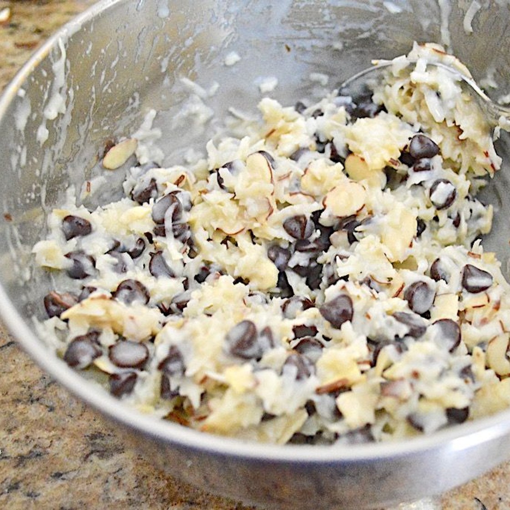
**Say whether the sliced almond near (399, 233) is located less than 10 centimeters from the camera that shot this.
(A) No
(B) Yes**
(A) No

